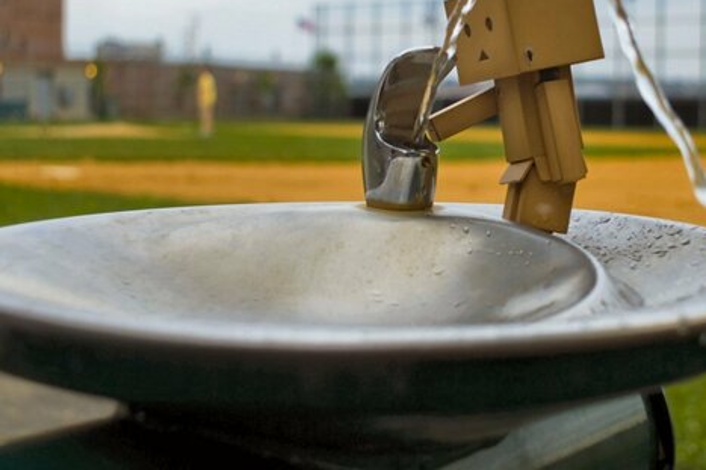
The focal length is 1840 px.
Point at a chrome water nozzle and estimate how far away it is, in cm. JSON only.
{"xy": [396, 139], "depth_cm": 93.2}
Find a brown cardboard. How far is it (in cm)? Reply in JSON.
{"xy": [529, 85], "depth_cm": 89.6}
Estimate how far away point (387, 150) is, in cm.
92.2
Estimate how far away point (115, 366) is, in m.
0.67
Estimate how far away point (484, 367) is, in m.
0.67
